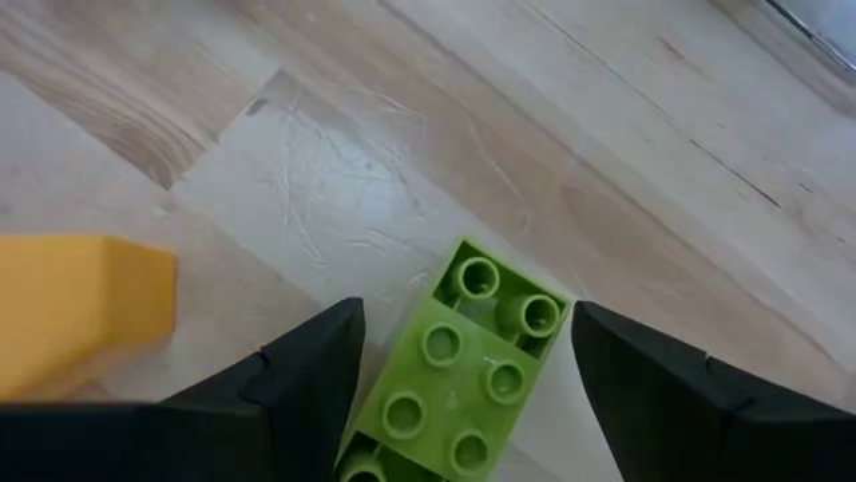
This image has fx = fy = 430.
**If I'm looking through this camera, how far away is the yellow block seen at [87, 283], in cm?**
7.4 cm

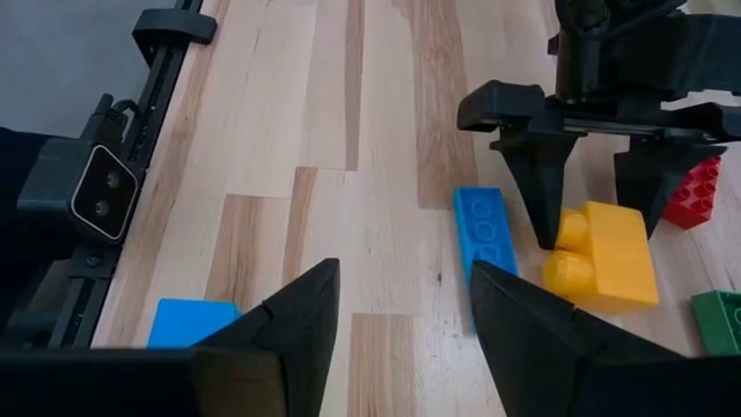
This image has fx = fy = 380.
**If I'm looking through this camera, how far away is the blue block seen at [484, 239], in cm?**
24.7 cm

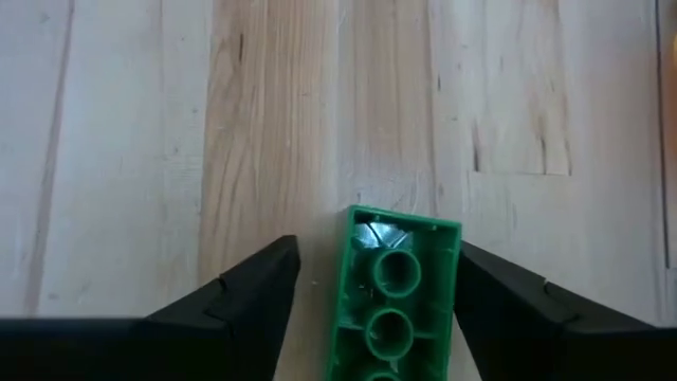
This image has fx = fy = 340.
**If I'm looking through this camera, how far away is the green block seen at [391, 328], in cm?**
8.9 cm

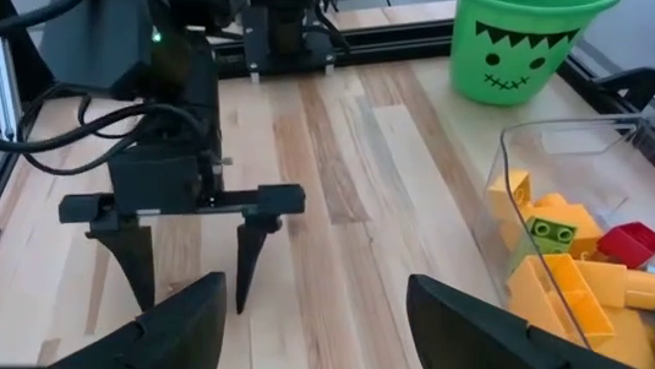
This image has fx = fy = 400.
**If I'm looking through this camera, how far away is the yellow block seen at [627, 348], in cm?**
27.2 cm

